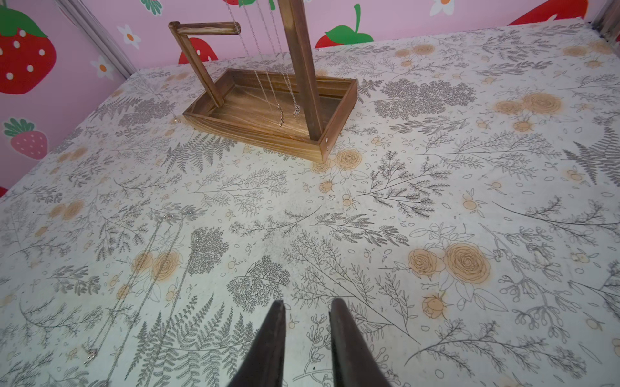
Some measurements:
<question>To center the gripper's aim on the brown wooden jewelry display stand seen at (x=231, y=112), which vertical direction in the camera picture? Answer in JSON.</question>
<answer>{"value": "up"}</answer>
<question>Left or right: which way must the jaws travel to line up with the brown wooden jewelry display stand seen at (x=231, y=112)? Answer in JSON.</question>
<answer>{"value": "left"}</answer>
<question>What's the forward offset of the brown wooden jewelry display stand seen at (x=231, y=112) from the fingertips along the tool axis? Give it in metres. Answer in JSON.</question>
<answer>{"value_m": 0.413}</answer>
